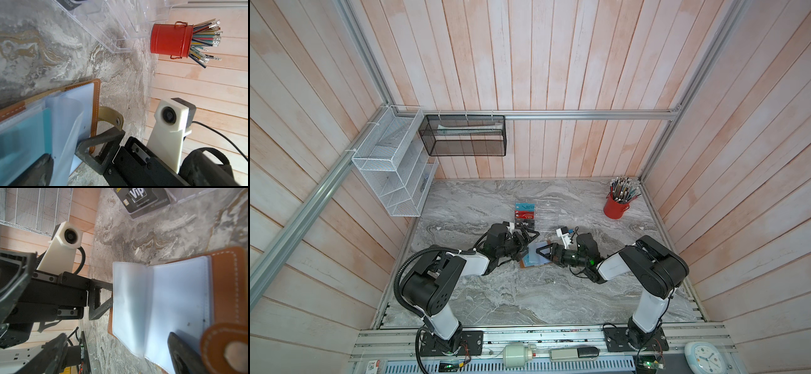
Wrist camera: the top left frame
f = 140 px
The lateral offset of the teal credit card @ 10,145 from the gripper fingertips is 69 millimetres to the left.
